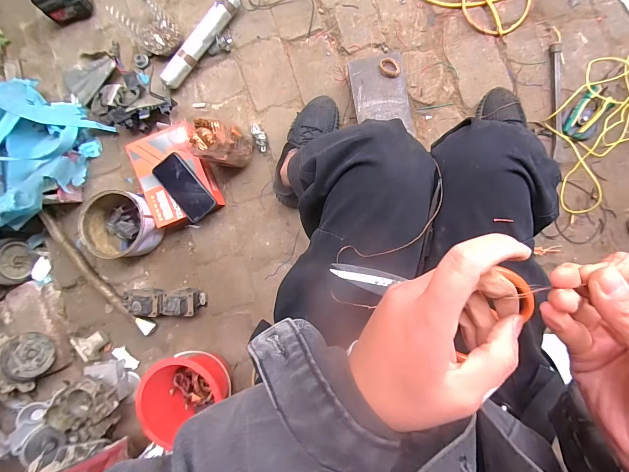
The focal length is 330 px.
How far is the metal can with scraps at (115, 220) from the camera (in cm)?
77.0
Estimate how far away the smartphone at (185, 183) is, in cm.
75.0
